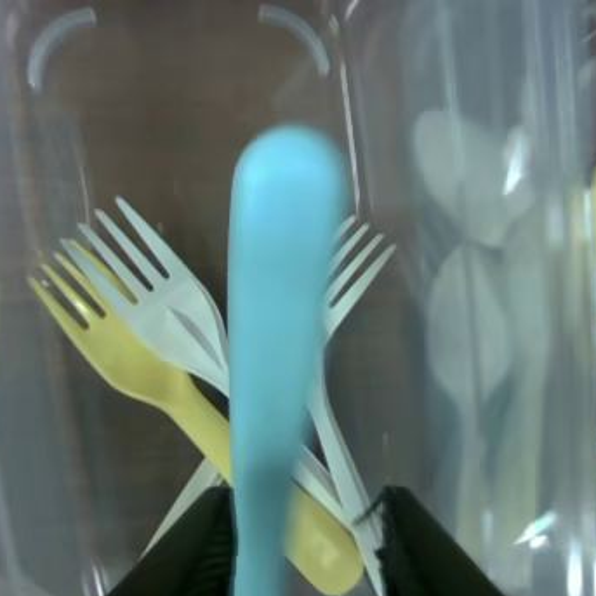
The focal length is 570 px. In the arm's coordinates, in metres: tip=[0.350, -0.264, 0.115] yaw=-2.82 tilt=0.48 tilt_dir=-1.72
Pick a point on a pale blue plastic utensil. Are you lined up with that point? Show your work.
Pale blue plastic utensil: pixel (271, 344)
Going straight down, the gripper lands at: (239, 398)
Error right in the picture ~ 0.012 m
Error up in the picture ~ 0.019 m
Picture right, in the arm's axes = (cos(yaw), sin(yaw)) = (cos(-2.82), sin(-2.82)) = (-0.949, -0.316)
Picture up, in the arm's axes = (-sin(yaw), cos(yaw)) = (0.316, -0.949)
Move = error right * picture right + error up * picture up = 0.012 * (-0.949, -0.316) + 0.019 * (0.316, -0.949) = (-0.005, -0.022) m
New position = tip + move = (0.350, -0.264) + (-0.005, -0.022) = (0.345, -0.286) m
Distance to move = sqrt((-0.005)**2 + (-0.022)**2) = 0.023 m
Lined up (within 0.02 m)? 0.023 >= 0.02, so no
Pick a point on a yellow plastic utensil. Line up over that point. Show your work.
Yellow plastic utensil: pixel (136, 372)
Going straight down, the gripper lands at: (239, 398)
Error right in the picture ~ -0.035 m
Error up in the picture ~ 0.011 m
Picture right, in the arm's axes = (cos(yaw), sin(yaw)) = (cos(-2.82), sin(-2.82)) = (-0.949, -0.316)
Picture up, in the arm's axes = (-sin(yaw), cos(yaw)) = (0.316, -0.949)
Move = error right * picture right + error up * picture up = -0.035 * (-0.949, -0.316) + 0.011 * (0.316, -0.949) = (0.037, 0.001) m
New position = tip + move = (0.350, -0.264) + (0.037, 0.001) = (0.387, -0.263) m
Distance to move = sqrt(0.037**2 + 0.001**2) = 0.037 m
Already lined up (within 0.02 m)? 0.037 >= 0.02, so no
